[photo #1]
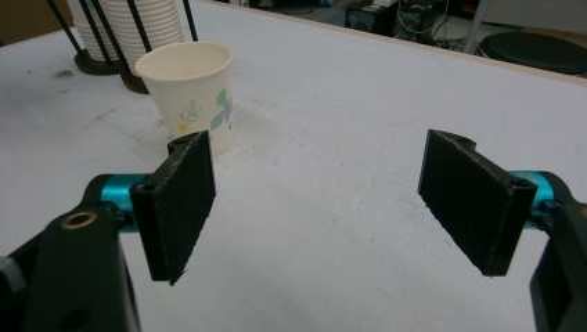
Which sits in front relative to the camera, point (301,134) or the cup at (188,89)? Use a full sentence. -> The nearer to the camera, of point (301,134) and the cup at (188,89), is the cup at (188,89).
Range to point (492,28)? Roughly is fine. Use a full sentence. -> From where the picture was taken, point (492,28) is about 79 in away.
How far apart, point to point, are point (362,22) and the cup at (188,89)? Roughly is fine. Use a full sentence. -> Going straight from point (362,22) to the cup at (188,89) covers 60 in.
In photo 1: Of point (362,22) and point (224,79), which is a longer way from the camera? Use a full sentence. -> For point (362,22) versus point (224,79), the deeper object is point (362,22).
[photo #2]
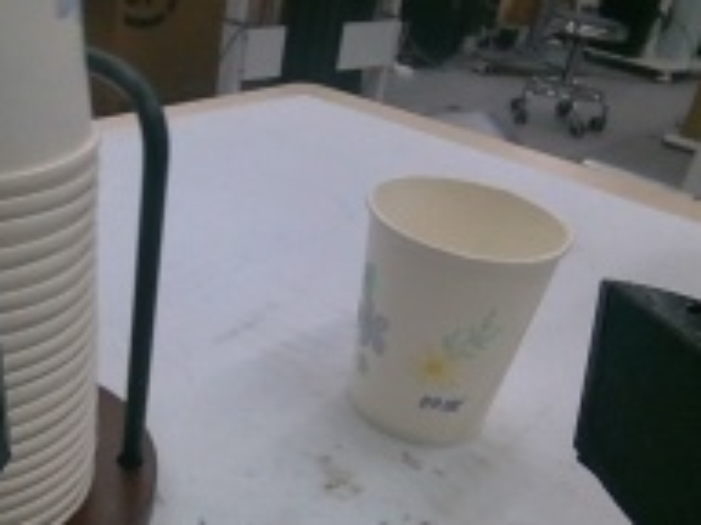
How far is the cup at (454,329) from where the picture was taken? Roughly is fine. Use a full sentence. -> The distance between the lens and the cup at (454,329) is 10 in.
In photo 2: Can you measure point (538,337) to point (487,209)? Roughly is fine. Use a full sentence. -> The straight-line distance between point (538,337) and point (487,209) is 4 in.
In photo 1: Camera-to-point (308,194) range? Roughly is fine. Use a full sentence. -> The camera sees point (308,194) at a depth of 9 in.
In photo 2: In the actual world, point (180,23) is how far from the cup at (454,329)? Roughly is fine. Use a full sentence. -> A straight line from point (180,23) to the cup at (454,329) would be 102 in long.
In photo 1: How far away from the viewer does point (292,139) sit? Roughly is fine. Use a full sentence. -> From the lens, point (292,139) is about 11 in away.
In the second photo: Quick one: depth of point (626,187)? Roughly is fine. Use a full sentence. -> The camera's distance to point (626,187) comes out to 25 in.
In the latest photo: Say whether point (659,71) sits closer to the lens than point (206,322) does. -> Nope.
